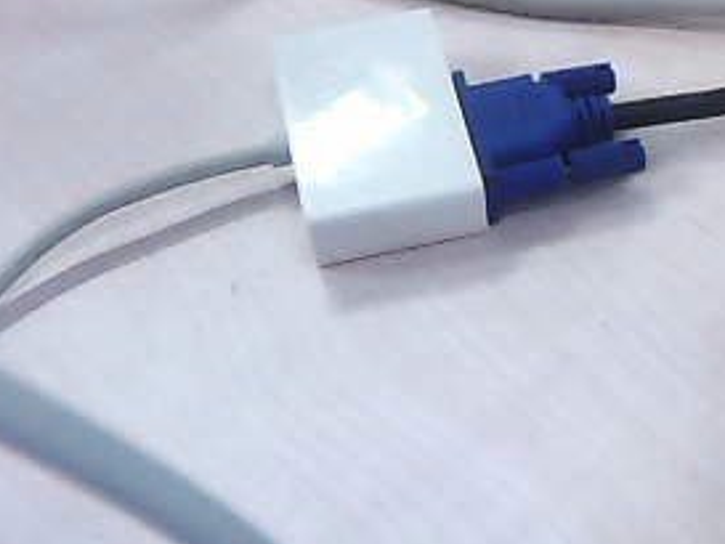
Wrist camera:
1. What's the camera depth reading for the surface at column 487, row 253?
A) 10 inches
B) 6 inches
A) 10 inches
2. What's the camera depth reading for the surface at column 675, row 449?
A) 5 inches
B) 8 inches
B) 8 inches
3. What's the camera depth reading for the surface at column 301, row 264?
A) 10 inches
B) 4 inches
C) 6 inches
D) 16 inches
A) 10 inches
